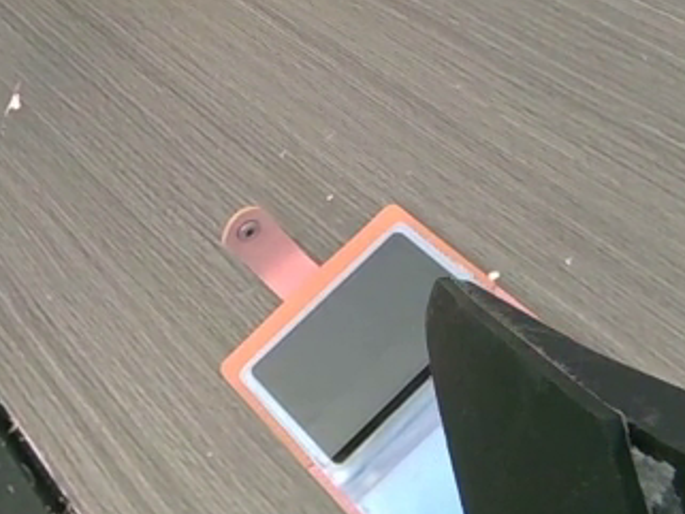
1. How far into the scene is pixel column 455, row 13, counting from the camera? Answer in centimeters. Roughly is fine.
45 cm
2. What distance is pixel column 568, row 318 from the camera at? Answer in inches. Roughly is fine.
15 in
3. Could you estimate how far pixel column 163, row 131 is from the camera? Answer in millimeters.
456 mm
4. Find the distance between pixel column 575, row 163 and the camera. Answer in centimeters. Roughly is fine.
40 cm
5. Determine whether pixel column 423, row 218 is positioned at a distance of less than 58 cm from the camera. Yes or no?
yes
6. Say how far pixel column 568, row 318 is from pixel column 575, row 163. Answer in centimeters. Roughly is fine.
7 cm
